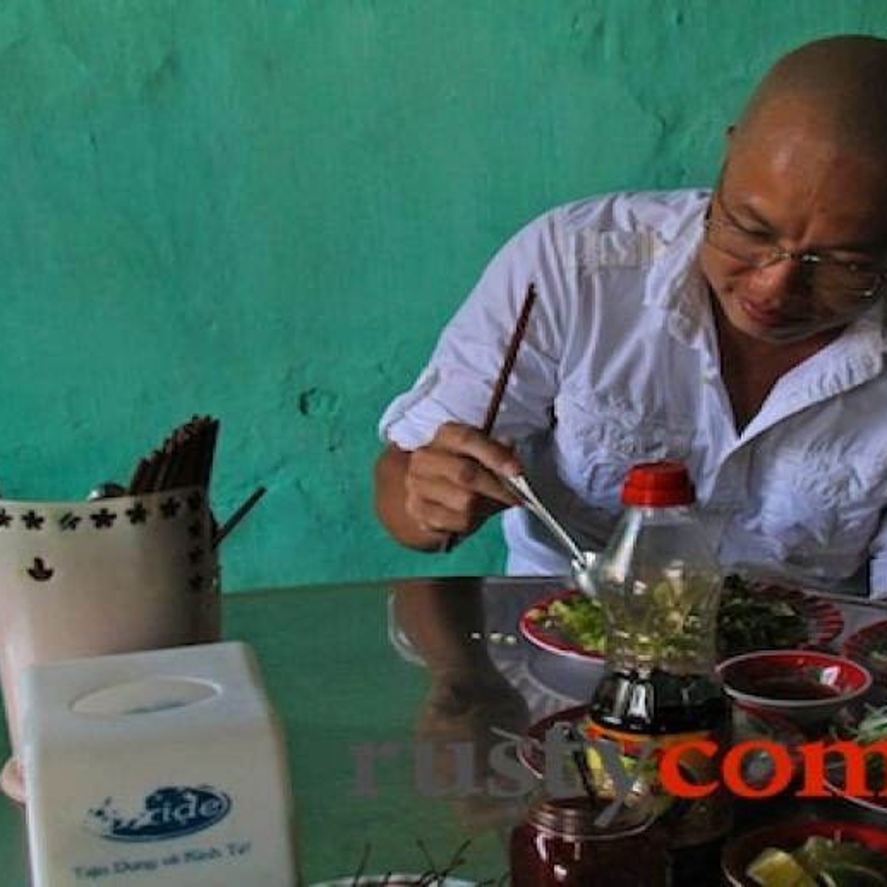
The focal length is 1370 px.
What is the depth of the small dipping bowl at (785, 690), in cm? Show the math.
Endpoints: (722, 681), (873, 681)
True span ≈ 14.1 cm
Apparent span = 873 - 722 = 151 px
Depth = focal length · true span / apparent span = 1370 · 14.1 / 151 = 127.9 cm
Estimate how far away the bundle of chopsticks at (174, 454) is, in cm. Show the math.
Endpoints: (127, 482), (210, 482)
True span ≈ 6.2 cm
Apparent span = 210 - 127 = 83 px
Depth = focal length · true span / apparent span = 1370 · 6.2 / 83 = 102.3 cm
